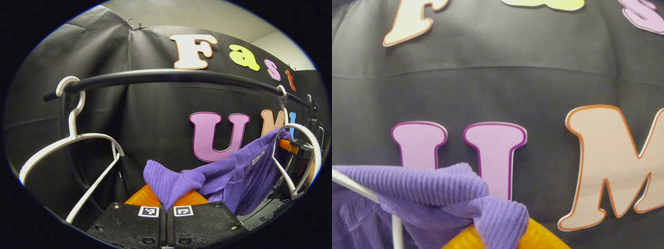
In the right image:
Query: Determine whether pixel 534,185 is positioned farther from the camera than pixel 404,100. Yes or no?
Result: no
Query: Pixel 434,127 is how far from the camera? Reply in plain English.
Result: Around 15.7 inches.
Query: Pixel 524,199 vs pixel 373,113: is the first one farther from the camera? Yes or no?
Result: no
Query: Along the viewing direction, how far away is pixel 546,9? Reply in plain English.
Result: Estimated at 16.3 inches.
Query: Work out how far pixel 644,89 is from the camera's viewpoint. Reply in plain English.
Result: 13.7 inches.
Query: How far apart, point to point, are pixel 534,185 and pixel 644,89? Reply in plain English.
Result: Roughly 14.1 inches.
Query: Pixel 434,127 and pixel 373,113: distance? Reply in plain English.
Result: Roughly 7.4 inches.
